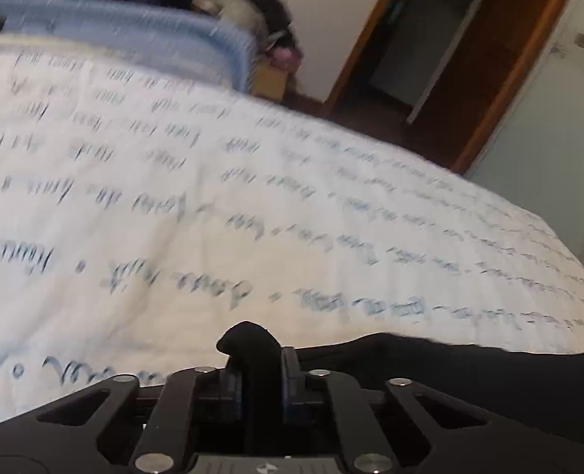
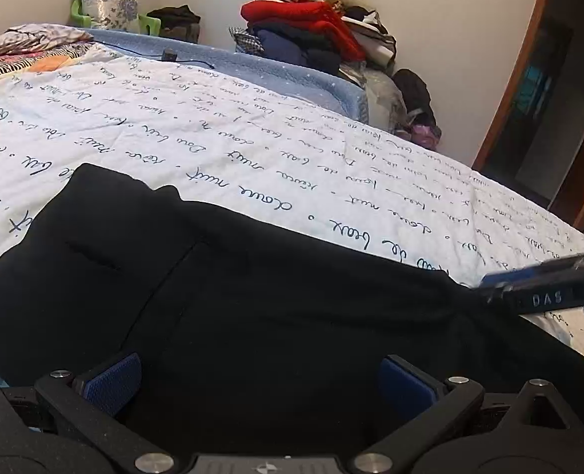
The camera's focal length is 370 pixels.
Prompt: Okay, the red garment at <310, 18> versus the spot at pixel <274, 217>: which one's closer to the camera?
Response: spot at pixel <274, 217>

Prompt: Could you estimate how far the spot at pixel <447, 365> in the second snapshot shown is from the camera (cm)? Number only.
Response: 19.1

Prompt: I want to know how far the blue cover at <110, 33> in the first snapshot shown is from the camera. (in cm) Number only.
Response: 68.8

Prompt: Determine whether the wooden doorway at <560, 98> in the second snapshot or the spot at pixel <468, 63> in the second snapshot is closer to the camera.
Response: spot at pixel <468, 63> in the second snapshot

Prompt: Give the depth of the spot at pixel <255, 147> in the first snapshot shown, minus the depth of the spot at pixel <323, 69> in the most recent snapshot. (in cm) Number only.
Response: -138.1

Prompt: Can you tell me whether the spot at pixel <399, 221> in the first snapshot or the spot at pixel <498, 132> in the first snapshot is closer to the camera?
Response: spot at pixel <399, 221> in the first snapshot

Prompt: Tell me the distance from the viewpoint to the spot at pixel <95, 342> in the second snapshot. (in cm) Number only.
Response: 14.0

